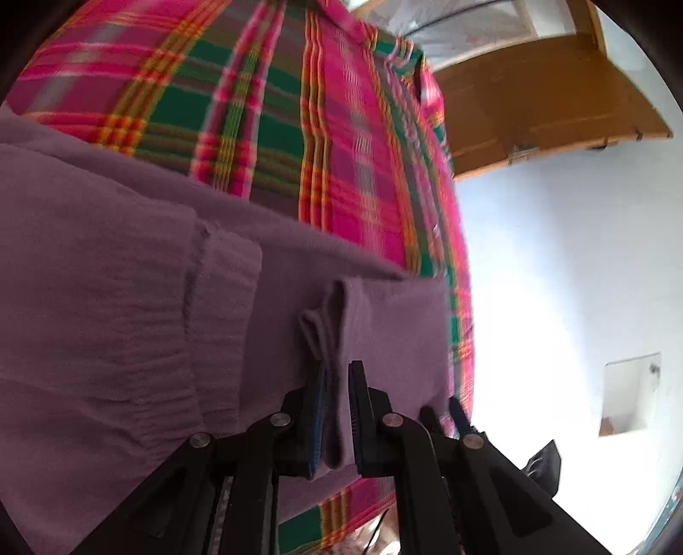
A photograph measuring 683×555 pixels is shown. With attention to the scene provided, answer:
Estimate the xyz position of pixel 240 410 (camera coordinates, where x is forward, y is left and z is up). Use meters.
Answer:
(0.108, 0.046, -0.051)

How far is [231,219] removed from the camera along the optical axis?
0.373 feet

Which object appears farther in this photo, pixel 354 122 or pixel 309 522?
pixel 354 122

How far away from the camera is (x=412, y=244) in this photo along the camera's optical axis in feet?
0.94

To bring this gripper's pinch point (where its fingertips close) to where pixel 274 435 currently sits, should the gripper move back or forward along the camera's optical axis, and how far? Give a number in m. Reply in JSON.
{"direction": "back", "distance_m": 0.065}

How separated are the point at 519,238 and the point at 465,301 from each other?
1.12 m

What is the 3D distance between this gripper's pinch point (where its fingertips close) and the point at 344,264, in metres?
0.07

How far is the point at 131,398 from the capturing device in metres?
0.07

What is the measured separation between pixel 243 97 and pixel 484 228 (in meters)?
1.50

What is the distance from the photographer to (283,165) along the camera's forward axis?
0.17 metres

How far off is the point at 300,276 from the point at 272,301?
0.078ft

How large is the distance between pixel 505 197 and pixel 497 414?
48.86 inches

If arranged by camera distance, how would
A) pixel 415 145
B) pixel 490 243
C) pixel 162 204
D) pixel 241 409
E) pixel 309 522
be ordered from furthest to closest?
1. pixel 490 243
2. pixel 415 145
3. pixel 309 522
4. pixel 241 409
5. pixel 162 204

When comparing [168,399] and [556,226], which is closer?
[168,399]

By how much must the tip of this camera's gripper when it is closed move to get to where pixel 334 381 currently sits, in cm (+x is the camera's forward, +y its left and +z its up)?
(0.3, 0.2, -0.8)

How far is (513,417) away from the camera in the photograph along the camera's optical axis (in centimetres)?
112.6

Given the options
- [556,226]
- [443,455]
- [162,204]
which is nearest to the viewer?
[443,455]

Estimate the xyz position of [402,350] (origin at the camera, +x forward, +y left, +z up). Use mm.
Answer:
(195, -49, -38)

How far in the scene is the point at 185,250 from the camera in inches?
3.66

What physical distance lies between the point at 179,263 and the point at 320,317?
0.08 metres

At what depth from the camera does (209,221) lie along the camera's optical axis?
0.343 ft

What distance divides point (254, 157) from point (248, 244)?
0.261ft

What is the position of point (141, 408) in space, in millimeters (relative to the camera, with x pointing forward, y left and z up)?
(73, 75, -41)

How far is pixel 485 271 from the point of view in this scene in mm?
1308

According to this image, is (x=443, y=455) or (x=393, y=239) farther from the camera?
(x=393, y=239)

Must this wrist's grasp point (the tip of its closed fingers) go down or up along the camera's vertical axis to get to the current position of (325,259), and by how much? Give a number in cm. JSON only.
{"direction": "up", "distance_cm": 5.9}

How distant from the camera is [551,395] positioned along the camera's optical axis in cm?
98.0
